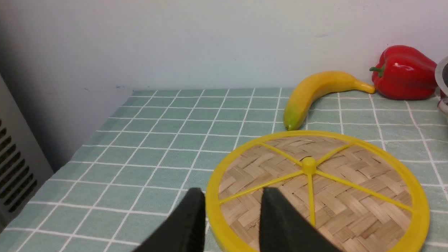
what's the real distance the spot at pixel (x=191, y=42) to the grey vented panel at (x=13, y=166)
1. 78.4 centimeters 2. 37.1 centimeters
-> 2
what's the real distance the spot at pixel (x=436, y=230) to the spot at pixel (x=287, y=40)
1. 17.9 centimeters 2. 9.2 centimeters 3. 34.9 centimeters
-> 3
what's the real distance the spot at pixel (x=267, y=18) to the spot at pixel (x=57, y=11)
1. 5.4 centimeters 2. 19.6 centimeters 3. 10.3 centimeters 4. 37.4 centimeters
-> 4
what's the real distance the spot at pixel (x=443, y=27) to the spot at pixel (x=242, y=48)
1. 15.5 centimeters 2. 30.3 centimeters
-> 2
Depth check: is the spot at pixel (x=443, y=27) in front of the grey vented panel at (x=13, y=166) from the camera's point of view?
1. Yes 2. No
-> 1
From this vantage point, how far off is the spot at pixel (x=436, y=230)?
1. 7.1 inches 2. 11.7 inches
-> 2
